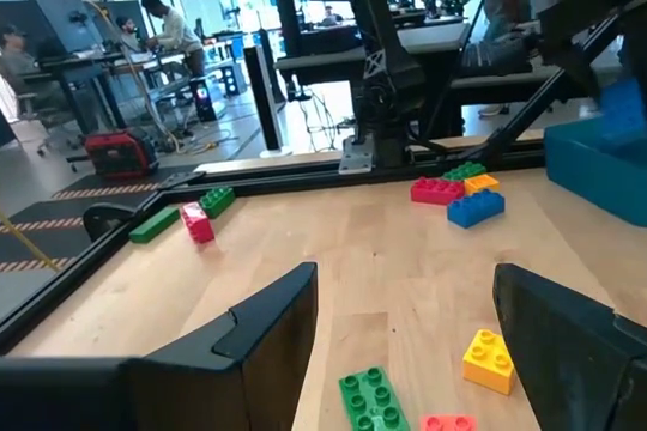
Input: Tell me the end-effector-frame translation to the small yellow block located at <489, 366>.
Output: Right 68 millimetres, down 124 millimetres, forward 111 millimetres
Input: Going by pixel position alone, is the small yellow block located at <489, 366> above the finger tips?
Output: No
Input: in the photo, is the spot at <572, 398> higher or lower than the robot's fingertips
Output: Lower
